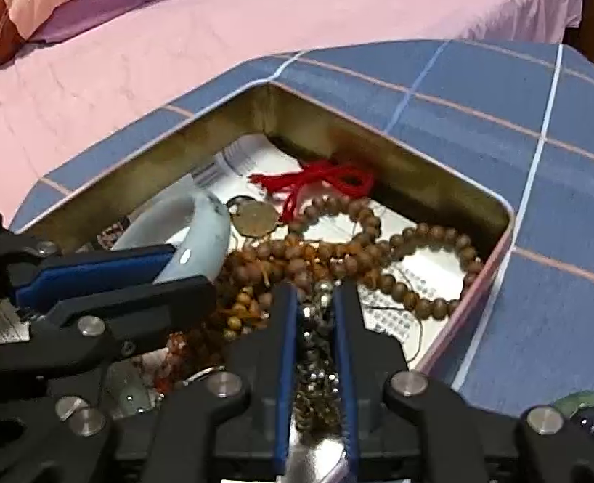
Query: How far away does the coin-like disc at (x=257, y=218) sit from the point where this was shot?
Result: 8.8 in
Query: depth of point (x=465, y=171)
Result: 9.4 in
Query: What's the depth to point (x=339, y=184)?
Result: 8.8 in
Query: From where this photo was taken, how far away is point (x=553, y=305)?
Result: 7.3 in
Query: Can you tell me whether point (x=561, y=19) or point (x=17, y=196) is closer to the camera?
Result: point (x=17, y=196)
